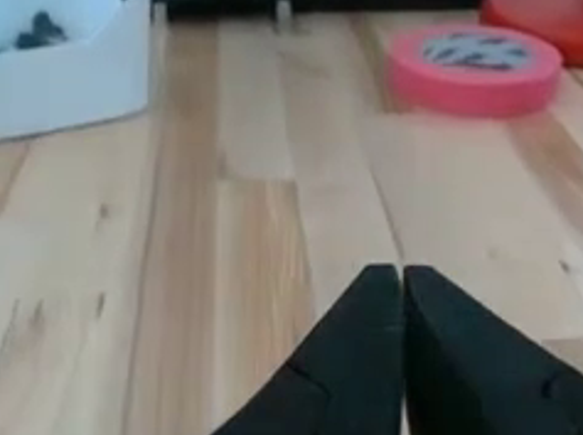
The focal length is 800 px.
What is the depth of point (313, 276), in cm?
37.2
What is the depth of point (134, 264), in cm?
37.8
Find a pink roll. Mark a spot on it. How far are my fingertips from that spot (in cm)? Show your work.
Where the fingertips would meet: pixel (403, 299), depth ≈ 11.0 cm
Pink roll: pixel (475, 70), depth ≈ 53.7 cm
Forward = object depth − fingertip depth = 53.7 − 11.0 = 42.7 cm
Right of the fingertips ≈ 8.8 cm
Down from the fingertips ≈ -8.0 cm
Distance = √(forward² + right² + down²) = √(42.7² + 8.8² + (-8.0)²) = 44.3 cm
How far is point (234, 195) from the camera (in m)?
0.434
